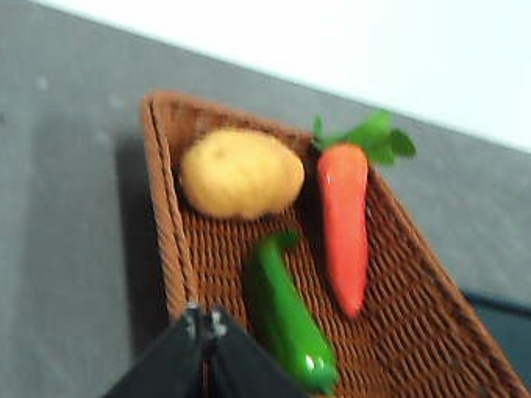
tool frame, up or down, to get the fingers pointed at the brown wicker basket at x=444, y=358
down
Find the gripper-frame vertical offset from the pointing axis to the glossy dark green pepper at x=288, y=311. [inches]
down 4.9 inches
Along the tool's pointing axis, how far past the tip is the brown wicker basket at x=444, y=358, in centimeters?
22.9 centimeters
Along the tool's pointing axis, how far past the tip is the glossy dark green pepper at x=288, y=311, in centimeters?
21.7 centimeters
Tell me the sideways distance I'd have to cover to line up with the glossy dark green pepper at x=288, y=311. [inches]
right 1.8 inches
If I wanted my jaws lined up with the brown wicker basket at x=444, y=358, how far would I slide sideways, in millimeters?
right 136 millimeters
